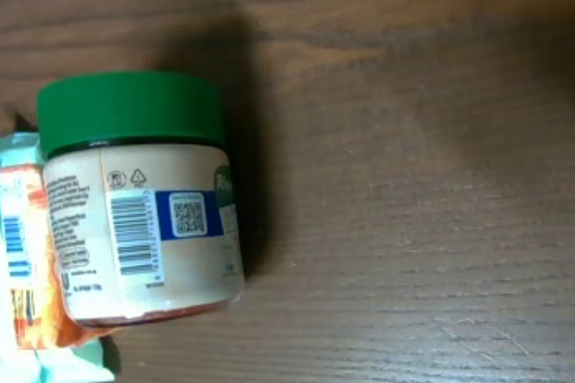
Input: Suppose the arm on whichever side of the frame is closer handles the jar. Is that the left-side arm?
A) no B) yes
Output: B
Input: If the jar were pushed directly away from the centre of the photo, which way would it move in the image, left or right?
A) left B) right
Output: A
